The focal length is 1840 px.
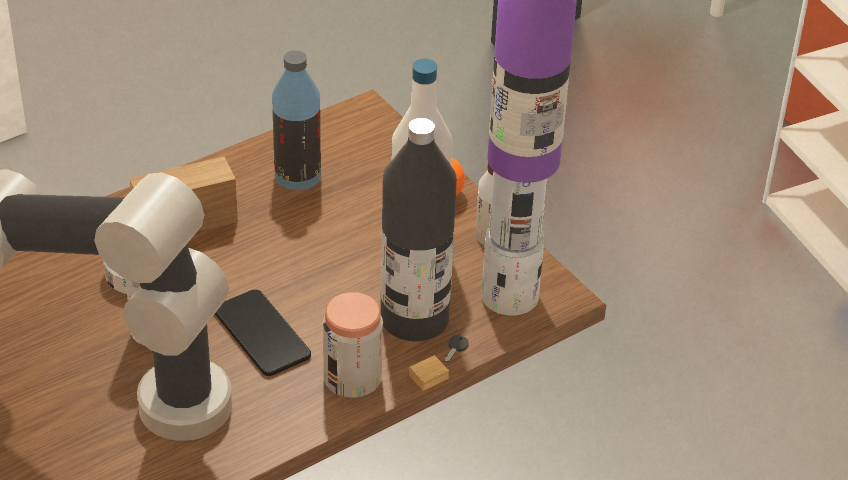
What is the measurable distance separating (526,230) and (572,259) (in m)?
1.148

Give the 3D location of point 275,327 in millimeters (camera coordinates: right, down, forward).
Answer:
(-186, 110, 2311)

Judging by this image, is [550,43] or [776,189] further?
[776,189]

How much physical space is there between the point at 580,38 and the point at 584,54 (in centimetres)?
5.7

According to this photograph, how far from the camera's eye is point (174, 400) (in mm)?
2162

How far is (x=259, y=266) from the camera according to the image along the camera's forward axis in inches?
94.68

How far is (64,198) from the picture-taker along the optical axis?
207.7 cm

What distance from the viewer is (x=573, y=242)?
3.426 m

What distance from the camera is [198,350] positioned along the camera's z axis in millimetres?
2120

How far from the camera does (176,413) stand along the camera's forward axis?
2164 millimetres

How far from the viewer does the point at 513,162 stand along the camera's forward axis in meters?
2.170

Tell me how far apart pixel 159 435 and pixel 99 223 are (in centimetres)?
29.3

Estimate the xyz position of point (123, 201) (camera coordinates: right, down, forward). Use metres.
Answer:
(-0.329, -0.042, 2.019)

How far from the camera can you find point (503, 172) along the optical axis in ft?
7.177

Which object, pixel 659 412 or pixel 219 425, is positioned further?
pixel 659 412

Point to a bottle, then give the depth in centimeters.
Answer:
(296, 125), 244.3 centimeters

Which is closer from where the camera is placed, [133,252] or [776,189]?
[133,252]

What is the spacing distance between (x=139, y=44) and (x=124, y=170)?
0.407 m
